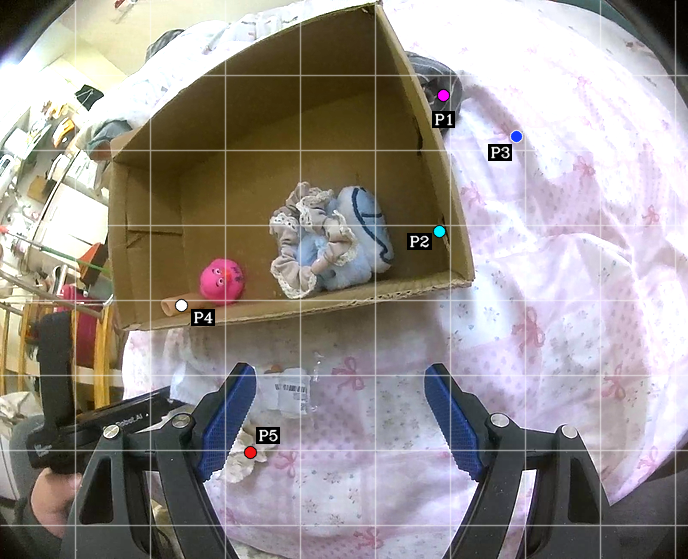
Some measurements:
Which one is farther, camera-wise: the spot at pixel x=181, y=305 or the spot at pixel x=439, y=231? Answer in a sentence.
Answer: Of the spot at pixel x=181, y=305 and the spot at pixel x=439, y=231, the camera is farther from the spot at pixel x=181, y=305.
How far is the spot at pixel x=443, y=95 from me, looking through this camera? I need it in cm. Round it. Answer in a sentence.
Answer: The distance from the camera to the spot at pixel x=443, y=95 is 18 cm.
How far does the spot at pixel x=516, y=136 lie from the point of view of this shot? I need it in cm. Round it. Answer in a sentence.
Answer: The estimated depth of the spot at pixel x=516, y=136 from the camera is 17 cm.
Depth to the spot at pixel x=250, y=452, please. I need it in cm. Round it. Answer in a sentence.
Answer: Seen from the camera, the spot at pixel x=250, y=452 lies at a depth of 17 cm.
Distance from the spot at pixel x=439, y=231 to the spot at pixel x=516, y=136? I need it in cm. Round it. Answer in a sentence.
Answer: The distance separating the spot at pixel x=516, y=136 and the spot at pixel x=439, y=231 is roughly 14 cm.
